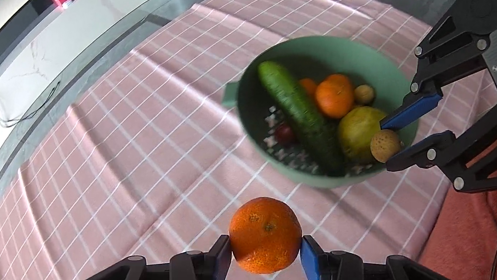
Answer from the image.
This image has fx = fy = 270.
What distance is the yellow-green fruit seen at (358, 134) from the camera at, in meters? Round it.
0.27 m, roughly.
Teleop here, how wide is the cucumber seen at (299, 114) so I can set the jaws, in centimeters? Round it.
Roughly 4 cm.
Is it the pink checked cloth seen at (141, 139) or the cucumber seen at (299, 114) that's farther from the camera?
I'd go with the pink checked cloth.
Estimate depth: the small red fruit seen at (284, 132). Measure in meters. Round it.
Looks like 0.31 m.
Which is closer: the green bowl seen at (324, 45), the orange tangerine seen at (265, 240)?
Going with the orange tangerine.
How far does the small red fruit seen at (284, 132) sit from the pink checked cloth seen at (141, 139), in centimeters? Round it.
Close to 21 cm.
